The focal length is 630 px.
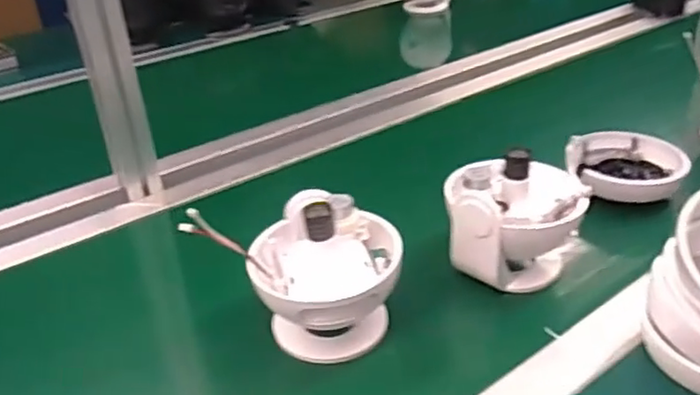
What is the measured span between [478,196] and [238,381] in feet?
1.721

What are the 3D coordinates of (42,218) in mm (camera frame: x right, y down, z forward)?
(-372, 26, 764)

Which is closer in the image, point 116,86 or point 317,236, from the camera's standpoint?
point 317,236

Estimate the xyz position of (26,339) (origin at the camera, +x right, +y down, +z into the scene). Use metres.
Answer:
(-0.416, 0.183, 0.812)

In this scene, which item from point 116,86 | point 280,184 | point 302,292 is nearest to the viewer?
point 302,292

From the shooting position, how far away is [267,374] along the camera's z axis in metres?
0.892

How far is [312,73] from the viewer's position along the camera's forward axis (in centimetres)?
164.2

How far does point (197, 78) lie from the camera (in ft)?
4.638

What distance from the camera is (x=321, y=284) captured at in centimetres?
47.1

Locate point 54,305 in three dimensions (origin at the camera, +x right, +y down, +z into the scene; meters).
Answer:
(-0.394, 0.143, 0.839)

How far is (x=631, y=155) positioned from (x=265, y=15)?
97.5 cm

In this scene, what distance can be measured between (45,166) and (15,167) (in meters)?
0.060

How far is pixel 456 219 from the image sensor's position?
53.9 cm

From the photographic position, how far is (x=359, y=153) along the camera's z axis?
2.863 feet

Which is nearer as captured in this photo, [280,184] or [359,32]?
[280,184]

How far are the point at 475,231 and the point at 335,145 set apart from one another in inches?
15.00

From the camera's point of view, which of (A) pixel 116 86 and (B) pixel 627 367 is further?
(A) pixel 116 86

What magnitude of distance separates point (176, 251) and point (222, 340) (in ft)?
0.500

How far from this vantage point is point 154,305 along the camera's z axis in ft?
2.772

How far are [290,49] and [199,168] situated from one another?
0.873 metres

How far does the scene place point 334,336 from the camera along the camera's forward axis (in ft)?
1.671

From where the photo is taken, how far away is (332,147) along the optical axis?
862 millimetres

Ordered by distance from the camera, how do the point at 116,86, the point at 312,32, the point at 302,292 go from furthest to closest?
the point at 312,32, the point at 116,86, the point at 302,292
